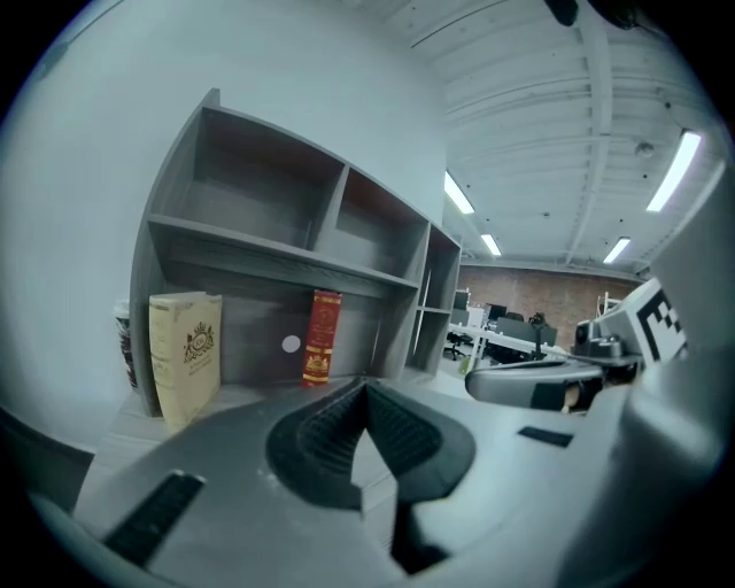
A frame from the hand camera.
### From where this photo was taken, how far away is pixel <286, 296>? Round it. Say it as you would aloud.
sixteen inches

### Tell me the distance between the camera and pixel <373, 252>. Round it. Say it as you would aloud.
twenty-two inches

### Camera distance of pixel <314, 347>? Round it. Say it as you would aloud.
twelve inches

### am i right that pixel <232, 356> is further from camera than pixel <471, 258>
nope

### Could you tell me how far apart pixel <286, 296> and pixel <373, 252> really are? Round it. Say it as you would aloud.
twelve inches

### Give me the depth of pixel <275, 170>. Round it. Say it as you would aloud.
thirteen inches

